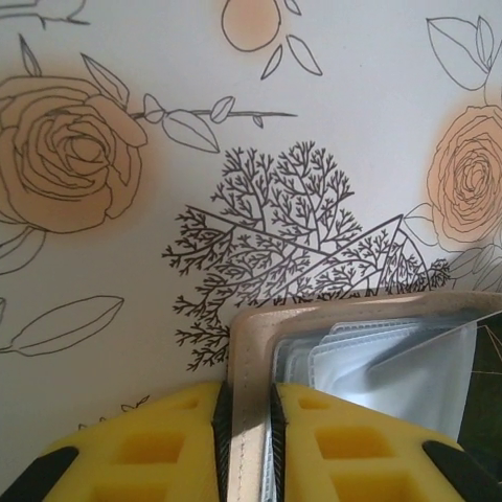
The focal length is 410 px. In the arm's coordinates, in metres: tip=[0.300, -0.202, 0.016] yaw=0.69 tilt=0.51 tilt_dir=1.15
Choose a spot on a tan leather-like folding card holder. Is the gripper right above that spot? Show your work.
Tan leather-like folding card holder: at (254, 319)
Spot straight below the gripper: (249, 400)
Error right in the image ≈ 0.002 m
Error up in the image ≈ 0.019 m
Image right, in the arm's axes = (cos(yaw), sin(yaw)) = (cos(0.69), sin(0.69)) = (0.771, 0.637)
Image up, in the arm's axes = (-sin(yaw), cos(yaw)) = (-0.637, 0.771)
Move = error right × image right + error up × image up = 0.002 × (0.771, 0.637) + 0.019 × (-0.637, 0.771) = (-0.011, 0.016) m
Target = tip + move = (0.300, -0.202) + (-0.011, 0.016) = (0.289, -0.186) m
Distance to move = √((-0.011)² + 0.016²) = 0.019 m
Lined up (within 0.02 m)? 0.019 < 0.02, so yes
